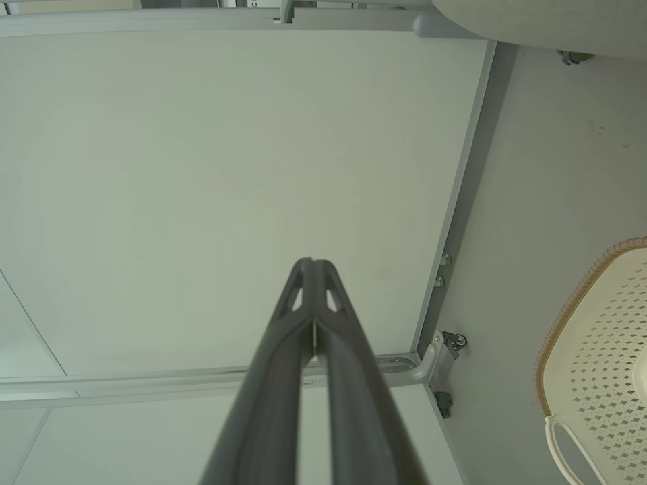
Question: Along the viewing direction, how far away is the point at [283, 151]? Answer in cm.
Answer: 73.3cm

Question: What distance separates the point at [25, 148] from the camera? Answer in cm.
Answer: 64.7cm

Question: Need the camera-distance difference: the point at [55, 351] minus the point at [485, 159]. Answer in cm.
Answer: 14.6cm

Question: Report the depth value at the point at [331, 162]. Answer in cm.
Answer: 76.0cm

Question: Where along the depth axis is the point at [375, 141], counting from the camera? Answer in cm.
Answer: 74.8cm

